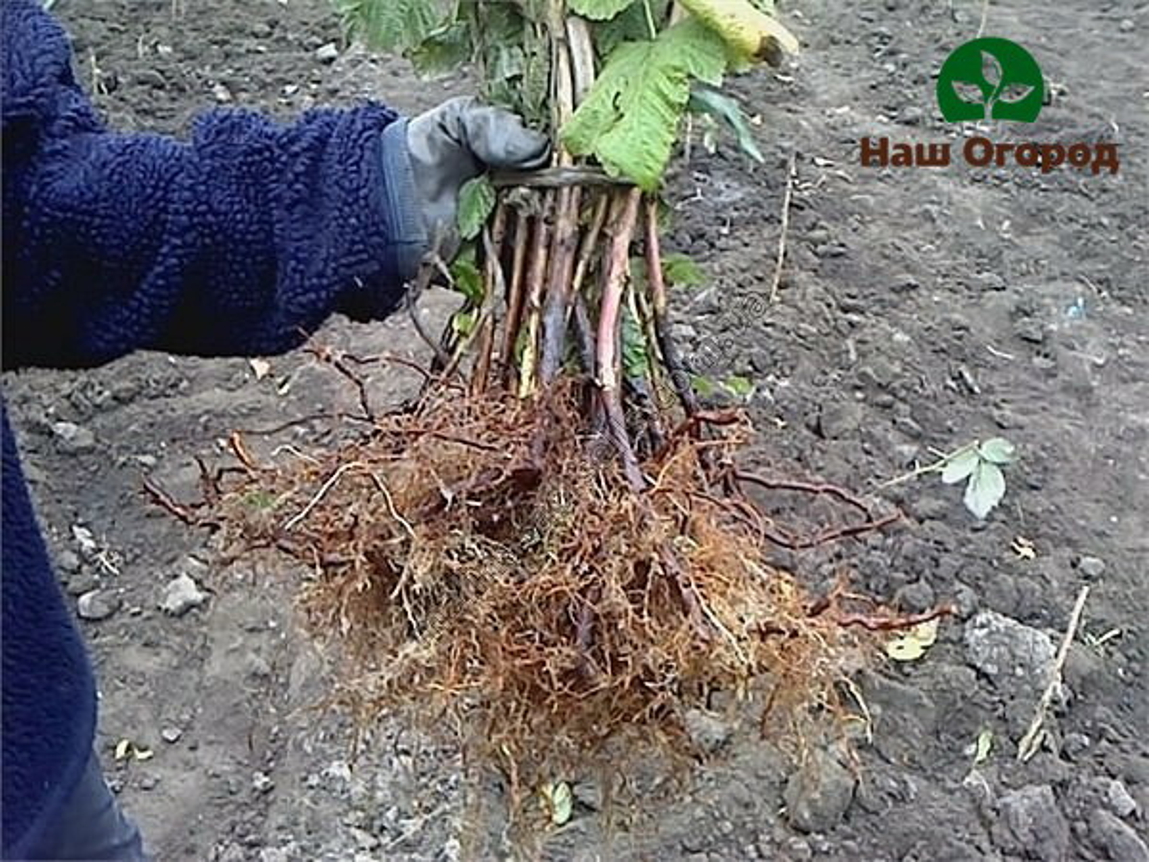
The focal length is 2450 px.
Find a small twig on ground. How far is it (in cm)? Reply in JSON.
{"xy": [1054, 682], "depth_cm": 180.4}
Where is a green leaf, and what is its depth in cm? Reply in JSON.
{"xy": [644, 102], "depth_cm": 147.2}
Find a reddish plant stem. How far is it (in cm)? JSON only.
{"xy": [611, 334], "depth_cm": 154.7}
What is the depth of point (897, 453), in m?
2.196
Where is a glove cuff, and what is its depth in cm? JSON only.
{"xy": [403, 202], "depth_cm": 151.9}
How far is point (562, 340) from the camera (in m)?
1.547
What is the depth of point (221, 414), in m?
2.299
